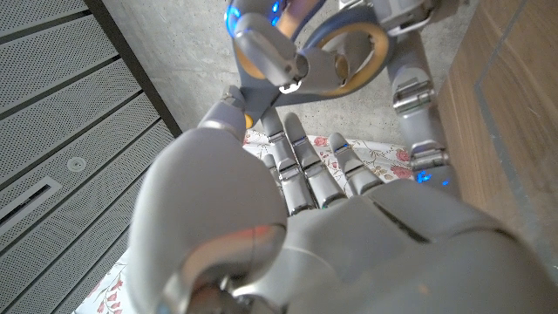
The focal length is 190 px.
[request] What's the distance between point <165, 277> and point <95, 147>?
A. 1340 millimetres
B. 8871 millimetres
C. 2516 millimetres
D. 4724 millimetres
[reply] A. 1340 millimetres
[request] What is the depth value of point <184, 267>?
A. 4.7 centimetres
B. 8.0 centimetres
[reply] A. 4.7 centimetres
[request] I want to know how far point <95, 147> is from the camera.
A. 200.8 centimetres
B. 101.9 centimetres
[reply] B. 101.9 centimetres
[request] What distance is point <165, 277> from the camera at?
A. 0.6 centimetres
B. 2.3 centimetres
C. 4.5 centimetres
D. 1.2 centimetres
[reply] C. 4.5 centimetres
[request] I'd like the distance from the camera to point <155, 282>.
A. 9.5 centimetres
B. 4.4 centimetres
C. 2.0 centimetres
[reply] B. 4.4 centimetres
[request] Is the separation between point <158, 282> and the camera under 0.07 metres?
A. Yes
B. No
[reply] A. Yes
